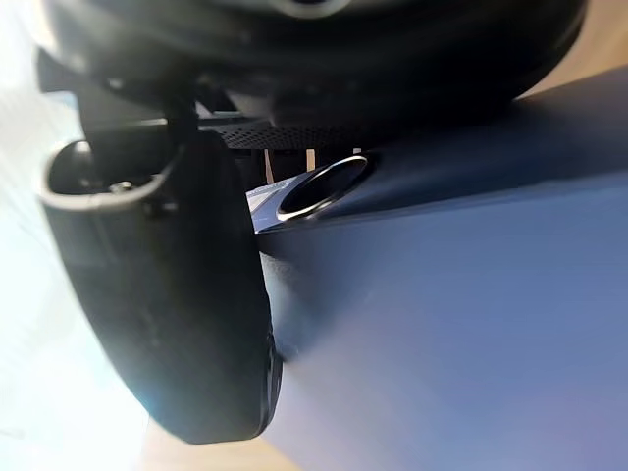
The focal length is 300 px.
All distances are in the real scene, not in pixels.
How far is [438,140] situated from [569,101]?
0.026 meters

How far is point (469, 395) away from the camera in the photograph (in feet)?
0.187

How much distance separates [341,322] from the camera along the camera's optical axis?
0.069m

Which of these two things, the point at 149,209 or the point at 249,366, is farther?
the point at 249,366

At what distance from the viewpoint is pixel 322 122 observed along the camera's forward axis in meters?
0.061

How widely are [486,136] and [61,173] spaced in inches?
3.01

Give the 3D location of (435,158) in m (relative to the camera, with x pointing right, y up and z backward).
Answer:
(0.025, 0.017, -0.064)

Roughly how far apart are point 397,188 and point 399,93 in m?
0.017

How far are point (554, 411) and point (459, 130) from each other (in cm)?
6.0

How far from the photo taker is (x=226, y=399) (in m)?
0.067

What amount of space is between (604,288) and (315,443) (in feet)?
0.354

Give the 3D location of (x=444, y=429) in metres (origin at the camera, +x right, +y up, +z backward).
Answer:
(0.029, -0.044, -0.068)

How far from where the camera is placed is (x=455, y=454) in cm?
7.0

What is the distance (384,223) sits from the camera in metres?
0.050

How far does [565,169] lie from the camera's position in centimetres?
3.9

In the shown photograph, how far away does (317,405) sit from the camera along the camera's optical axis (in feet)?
0.324

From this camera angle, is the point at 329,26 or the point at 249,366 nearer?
the point at 329,26

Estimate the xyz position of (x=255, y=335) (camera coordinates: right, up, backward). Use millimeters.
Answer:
(-14, -22, -68)

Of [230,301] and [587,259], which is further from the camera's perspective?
[230,301]

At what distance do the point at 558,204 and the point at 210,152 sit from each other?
5.3 centimetres

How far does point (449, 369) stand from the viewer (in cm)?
5.6
